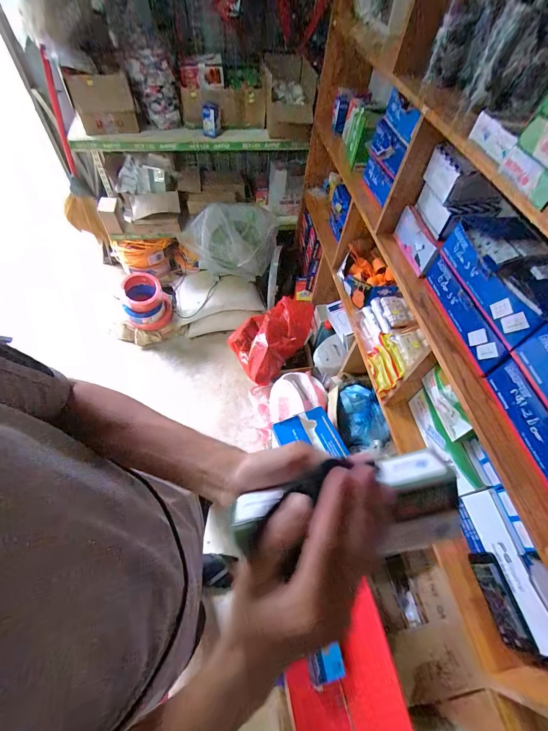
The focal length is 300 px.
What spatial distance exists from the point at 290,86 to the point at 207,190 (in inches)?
27.85

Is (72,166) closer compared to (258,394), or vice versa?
(258,394)

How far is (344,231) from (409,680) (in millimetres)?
1400

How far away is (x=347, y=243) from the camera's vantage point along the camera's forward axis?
116.6 centimetres

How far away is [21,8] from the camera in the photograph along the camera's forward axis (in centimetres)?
143.9

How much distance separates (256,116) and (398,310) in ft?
4.495

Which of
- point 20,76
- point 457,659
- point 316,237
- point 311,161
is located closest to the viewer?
point 457,659

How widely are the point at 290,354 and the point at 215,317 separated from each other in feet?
1.901

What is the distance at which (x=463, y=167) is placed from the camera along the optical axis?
2.131 ft

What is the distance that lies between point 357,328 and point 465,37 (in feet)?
2.389

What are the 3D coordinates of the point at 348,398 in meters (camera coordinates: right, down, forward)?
(0.293, 0.130, 1.192)

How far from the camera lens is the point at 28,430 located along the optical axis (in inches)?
10.19

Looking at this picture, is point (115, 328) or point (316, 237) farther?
point (115, 328)

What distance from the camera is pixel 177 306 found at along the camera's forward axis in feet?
5.872

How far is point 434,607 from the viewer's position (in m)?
0.912

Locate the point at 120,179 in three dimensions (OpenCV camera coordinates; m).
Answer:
(-0.839, -1.016, 1.665)

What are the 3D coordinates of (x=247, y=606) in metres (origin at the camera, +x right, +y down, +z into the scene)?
(-0.018, 0.167, 0.212)

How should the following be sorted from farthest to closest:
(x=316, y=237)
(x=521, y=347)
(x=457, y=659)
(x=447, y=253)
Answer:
(x=316, y=237) > (x=457, y=659) > (x=447, y=253) > (x=521, y=347)

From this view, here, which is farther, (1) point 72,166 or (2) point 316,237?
(1) point 72,166

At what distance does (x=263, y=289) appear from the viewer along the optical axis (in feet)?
6.095

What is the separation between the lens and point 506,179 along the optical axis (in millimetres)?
488

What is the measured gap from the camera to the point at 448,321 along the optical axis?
0.701 meters

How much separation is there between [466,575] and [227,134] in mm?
1934
